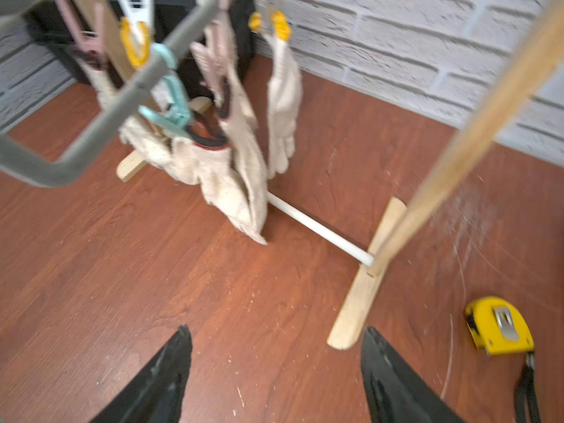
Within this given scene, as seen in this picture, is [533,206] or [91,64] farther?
[533,206]

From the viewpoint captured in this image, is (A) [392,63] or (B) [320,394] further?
(A) [392,63]

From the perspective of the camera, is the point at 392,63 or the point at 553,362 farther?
the point at 392,63

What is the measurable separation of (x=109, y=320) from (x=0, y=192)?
0.333 metres

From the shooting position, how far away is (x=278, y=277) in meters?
0.334

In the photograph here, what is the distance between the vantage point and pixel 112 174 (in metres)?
0.418

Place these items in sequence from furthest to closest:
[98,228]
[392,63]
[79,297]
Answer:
1. [392,63]
2. [98,228]
3. [79,297]

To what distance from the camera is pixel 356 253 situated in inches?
12.83

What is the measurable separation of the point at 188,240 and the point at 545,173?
1.940 ft

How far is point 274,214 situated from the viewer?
375 mm

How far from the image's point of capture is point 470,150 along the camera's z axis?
0.127 metres

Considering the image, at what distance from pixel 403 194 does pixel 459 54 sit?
9.28 inches

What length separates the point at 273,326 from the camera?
0.309 metres

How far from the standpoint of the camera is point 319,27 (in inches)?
18.24

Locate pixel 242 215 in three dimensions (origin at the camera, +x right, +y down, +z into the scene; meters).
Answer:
(-0.049, 0.005, 0.288)

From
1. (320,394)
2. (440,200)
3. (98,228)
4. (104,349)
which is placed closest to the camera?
(440,200)

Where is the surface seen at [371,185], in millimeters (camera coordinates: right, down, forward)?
(146, -40, 393)

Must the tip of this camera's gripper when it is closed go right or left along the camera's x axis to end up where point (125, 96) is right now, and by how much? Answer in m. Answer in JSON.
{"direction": "left", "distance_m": 0.088}

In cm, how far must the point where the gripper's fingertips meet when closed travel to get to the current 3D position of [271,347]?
23.1

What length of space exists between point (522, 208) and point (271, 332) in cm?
41.8

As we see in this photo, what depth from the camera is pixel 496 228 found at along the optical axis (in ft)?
1.186

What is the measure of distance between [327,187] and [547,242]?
0.322 meters

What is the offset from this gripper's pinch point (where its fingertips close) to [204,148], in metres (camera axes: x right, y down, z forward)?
(-0.068, -0.102, 0.117)

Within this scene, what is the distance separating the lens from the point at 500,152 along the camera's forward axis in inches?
16.54

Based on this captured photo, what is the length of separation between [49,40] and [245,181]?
1.756 ft

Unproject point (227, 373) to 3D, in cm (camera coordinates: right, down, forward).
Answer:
(-6.6, 18.3, 28.9)

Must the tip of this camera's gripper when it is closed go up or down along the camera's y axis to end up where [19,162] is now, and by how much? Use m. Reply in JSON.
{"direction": "up", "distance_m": 0.070}
